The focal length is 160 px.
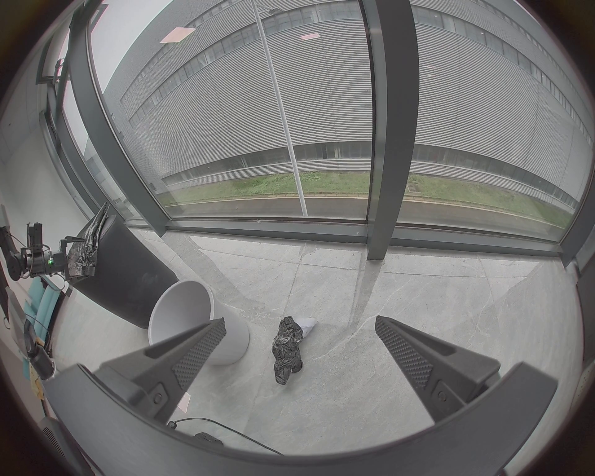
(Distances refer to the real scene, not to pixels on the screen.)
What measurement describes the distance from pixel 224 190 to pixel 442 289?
100.8 centimetres

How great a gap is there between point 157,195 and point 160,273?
0.74 meters

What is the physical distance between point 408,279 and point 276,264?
0.51 m

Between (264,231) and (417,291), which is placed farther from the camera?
(264,231)

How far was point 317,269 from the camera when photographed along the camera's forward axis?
0.61 metres

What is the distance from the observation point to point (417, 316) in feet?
1.32

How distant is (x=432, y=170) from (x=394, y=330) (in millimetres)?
580

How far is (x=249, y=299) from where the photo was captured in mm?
578

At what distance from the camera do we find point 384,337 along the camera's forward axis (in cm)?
7.8

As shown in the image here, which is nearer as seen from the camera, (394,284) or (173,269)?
(394,284)

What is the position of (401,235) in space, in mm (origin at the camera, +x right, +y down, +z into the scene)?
(409, -10, 563)

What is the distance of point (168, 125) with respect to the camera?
0.51m

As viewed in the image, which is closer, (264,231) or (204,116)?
(204,116)

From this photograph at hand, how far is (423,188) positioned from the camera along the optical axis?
46.1 centimetres

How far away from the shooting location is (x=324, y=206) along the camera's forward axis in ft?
2.18

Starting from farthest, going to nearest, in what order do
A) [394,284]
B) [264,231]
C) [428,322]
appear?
[264,231] → [394,284] → [428,322]

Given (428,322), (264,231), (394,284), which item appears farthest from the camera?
(264,231)

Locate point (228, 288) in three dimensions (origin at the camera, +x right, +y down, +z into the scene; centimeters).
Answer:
(-28.8, 20.8, 63.0)

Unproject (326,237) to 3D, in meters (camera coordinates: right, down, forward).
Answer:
(0.125, -0.003, 0.676)

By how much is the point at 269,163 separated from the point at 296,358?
2.101 ft

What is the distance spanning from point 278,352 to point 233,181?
2.241 feet

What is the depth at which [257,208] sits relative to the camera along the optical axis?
77.6cm

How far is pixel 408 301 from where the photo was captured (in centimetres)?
44.4
